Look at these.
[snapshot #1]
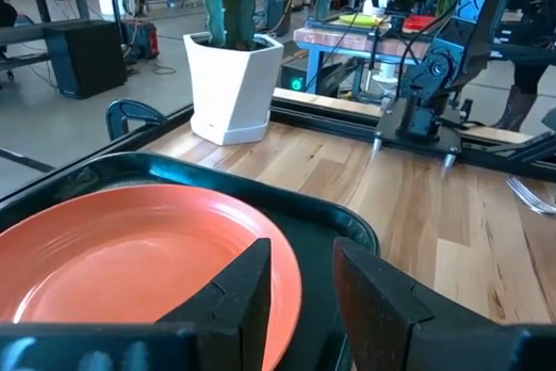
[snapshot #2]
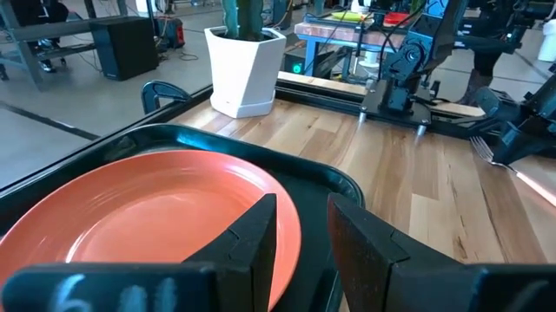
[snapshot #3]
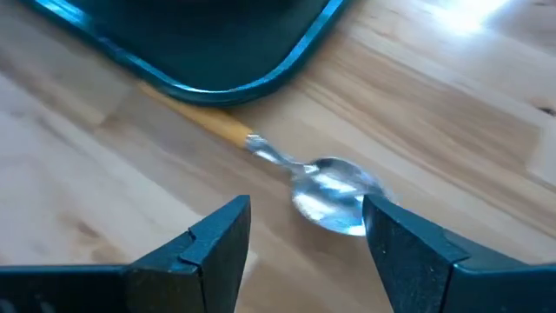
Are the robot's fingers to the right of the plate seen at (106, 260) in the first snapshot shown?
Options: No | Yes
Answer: Yes
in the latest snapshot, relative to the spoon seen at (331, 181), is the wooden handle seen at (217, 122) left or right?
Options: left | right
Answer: left
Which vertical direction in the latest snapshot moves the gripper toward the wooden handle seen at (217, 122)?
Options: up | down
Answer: up
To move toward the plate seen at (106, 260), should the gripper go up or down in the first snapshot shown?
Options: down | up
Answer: down
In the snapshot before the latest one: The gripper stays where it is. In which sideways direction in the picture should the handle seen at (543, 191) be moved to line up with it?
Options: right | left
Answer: left
